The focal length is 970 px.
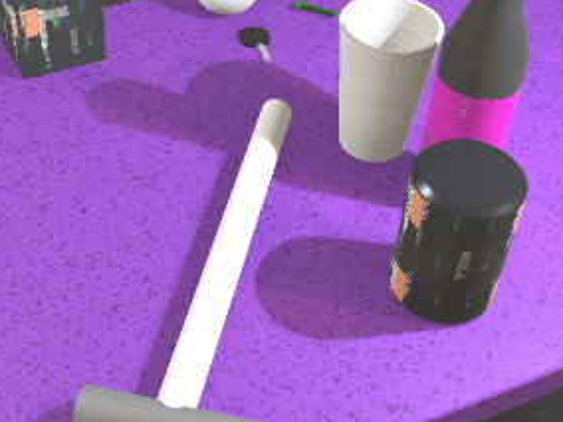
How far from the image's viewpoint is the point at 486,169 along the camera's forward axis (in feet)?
2.022

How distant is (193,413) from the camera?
1.875 ft

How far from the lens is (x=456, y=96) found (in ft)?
2.183

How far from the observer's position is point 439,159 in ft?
2.035

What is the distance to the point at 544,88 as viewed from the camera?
2.850 ft

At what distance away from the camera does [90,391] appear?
0.577 m

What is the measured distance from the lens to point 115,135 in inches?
30.86

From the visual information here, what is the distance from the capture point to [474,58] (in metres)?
0.642

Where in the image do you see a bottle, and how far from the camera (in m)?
(486, 44), 0.636 m
